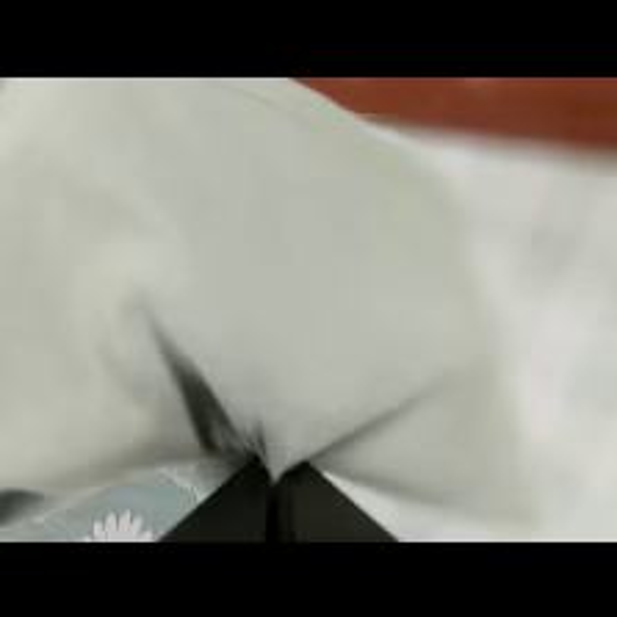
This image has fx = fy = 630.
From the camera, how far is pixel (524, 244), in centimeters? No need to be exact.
About 53 cm.
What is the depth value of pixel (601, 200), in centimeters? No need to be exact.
Depth: 51 cm.
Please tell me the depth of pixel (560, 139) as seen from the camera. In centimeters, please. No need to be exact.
It's about 54 cm away.
